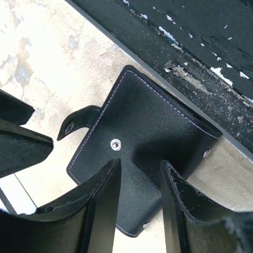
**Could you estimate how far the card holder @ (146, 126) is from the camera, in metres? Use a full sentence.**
Measured from the camera, the card holder @ (146, 126) is 0.150 metres away.

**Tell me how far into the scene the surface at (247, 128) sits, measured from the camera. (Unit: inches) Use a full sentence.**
Relative to the camera, the surface at (247, 128) sits at a depth of 5.7 inches.

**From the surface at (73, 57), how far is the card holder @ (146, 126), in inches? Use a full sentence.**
A straight line from the surface at (73, 57) to the card holder @ (146, 126) would be 3.9 inches long.

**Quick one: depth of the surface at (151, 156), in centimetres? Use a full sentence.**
Relative to the camera, the surface at (151, 156) sits at a depth of 15.2 centimetres.

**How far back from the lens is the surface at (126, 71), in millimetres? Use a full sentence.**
From the viewpoint of this photo, the surface at (126, 71) is 152 millimetres away.

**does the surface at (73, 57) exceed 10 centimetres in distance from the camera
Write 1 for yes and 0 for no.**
1

